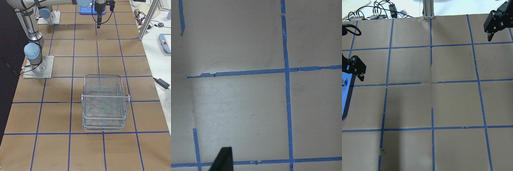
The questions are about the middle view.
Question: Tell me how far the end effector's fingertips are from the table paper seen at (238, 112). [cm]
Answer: Around 36.8 centimeters.

